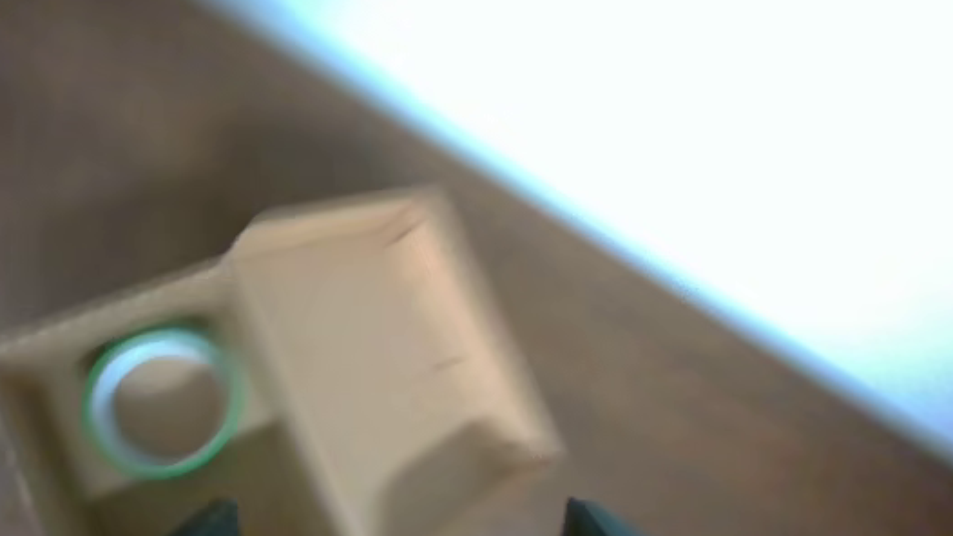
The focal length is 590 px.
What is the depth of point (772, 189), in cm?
40.3
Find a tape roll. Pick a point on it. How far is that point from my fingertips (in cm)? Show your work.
Where the fingertips would meet: at (404, 527), depth ≈ 9.5 cm
Tape roll: at (163, 343), depth ≈ 39.9 cm
Ahead = object depth - fingertip depth = 39.9 - 9.5 = 30.4 cm
Right of the fingertips ≈ -16.4 cm
Down from the fingertips ≈ -1.3 cm
Straight-line distance = sqrt(ahead^2 + right^2 + down^2) = sqrt(30.4^2 + (-16.4)^2 + (-1.3)^2) = 34.6 cm
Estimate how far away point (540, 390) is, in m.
0.48
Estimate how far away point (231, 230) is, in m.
0.45
